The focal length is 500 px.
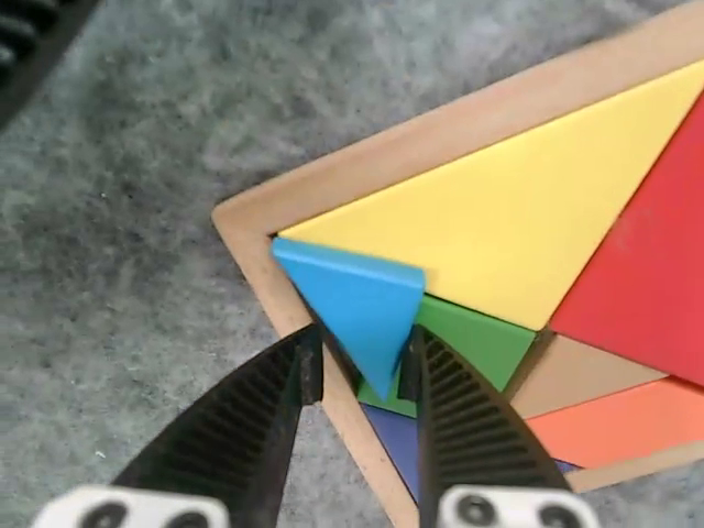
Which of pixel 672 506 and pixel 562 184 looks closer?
pixel 562 184

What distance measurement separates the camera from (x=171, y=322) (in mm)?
136

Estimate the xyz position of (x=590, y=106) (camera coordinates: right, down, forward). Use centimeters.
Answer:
(5.0, -3.1, 10.3)

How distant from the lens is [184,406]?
14.8 centimetres

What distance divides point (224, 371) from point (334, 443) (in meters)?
0.042

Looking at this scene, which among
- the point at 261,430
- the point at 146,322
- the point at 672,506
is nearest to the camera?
the point at 261,430

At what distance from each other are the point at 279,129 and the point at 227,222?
2.5cm

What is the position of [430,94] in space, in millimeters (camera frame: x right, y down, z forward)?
(19, -36, 111)

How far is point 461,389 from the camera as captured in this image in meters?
0.101

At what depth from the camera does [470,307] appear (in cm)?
12.5

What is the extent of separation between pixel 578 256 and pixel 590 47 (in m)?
0.045

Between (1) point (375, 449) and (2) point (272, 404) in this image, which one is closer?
(2) point (272, 404)

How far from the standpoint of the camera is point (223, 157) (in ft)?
0.381

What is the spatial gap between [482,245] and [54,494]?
0.158m

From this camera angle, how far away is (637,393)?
0.134 m

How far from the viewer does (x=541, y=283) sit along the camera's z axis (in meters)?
0.121

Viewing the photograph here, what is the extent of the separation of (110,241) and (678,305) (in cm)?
14.0

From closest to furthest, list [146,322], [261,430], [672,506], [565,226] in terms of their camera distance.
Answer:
[261,430] → [565,226] → [146,322] → [672,506]

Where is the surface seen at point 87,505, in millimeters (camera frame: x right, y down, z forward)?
(-36, 34, 70)

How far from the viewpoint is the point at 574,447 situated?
142mm

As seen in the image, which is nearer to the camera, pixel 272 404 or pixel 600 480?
pixel 272 404

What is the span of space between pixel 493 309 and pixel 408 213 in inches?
1.32

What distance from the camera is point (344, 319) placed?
0.394 ft
